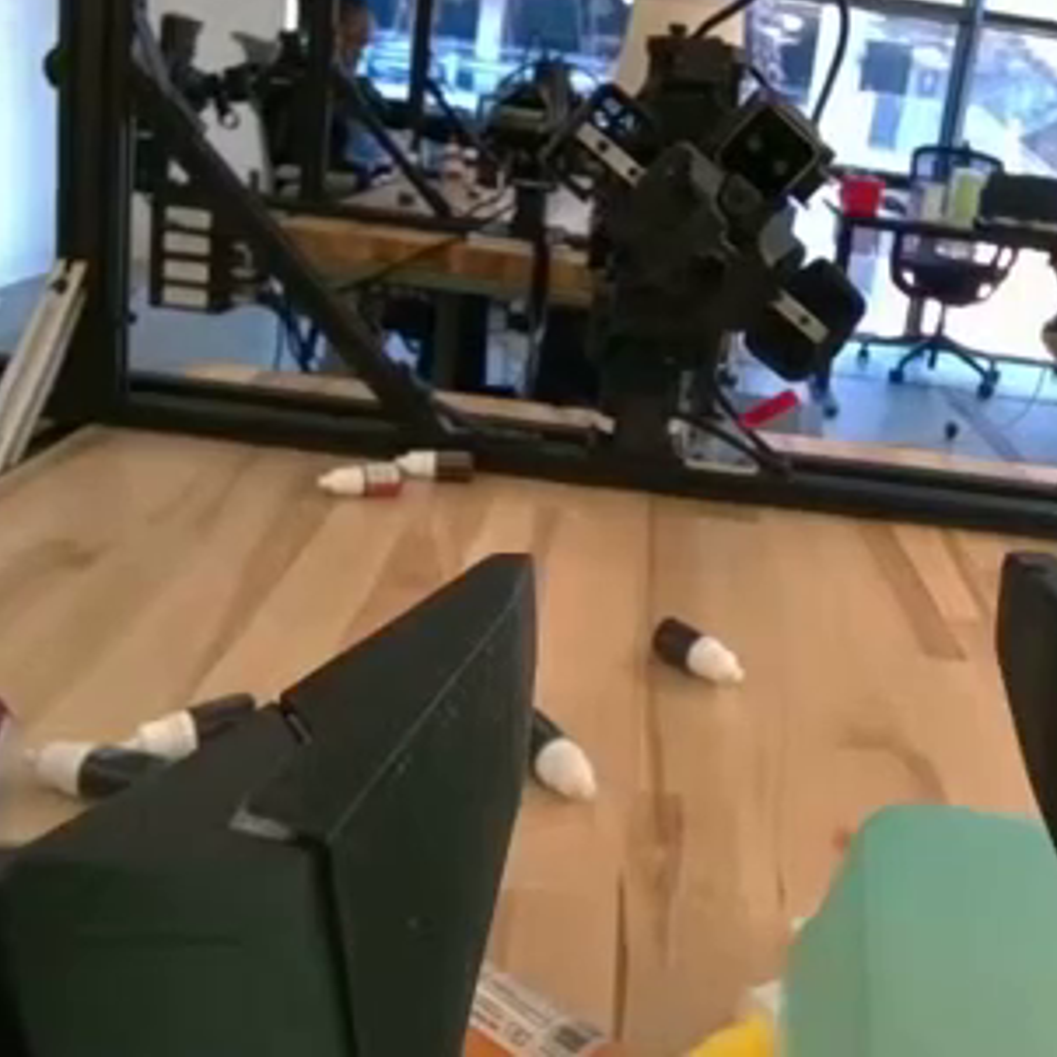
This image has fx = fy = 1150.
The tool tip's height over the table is 21.8 centimetres.
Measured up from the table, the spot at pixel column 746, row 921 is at 0.0 centimetres.
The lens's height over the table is 26.6 centimetres.
